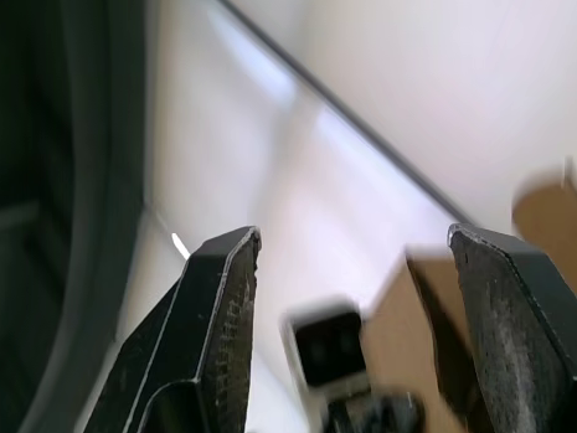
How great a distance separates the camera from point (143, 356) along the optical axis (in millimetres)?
67

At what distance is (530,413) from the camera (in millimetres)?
68

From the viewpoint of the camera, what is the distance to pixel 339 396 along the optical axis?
22.3 centimetres

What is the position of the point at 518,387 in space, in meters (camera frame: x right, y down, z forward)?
(0.035, 0.026, 0.071)

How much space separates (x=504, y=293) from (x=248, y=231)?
1.89 inches

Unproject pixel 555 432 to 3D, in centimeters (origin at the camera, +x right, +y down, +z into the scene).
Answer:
(3.5, 2.9, 6.1)

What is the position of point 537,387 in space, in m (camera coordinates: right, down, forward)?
(0.035, 0.024, 0.065)

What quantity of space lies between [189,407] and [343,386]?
0.173 m

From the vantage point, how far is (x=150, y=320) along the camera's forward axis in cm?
7.3

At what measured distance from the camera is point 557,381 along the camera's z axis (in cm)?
6.0

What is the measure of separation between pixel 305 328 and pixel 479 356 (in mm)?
147

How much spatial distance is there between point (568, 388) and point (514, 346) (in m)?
0.014

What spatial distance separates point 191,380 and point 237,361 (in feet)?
0.063

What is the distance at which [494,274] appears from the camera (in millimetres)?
79

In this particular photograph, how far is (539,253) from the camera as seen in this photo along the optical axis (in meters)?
0.076

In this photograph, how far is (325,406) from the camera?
0.219 metres

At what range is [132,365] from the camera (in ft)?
0.219
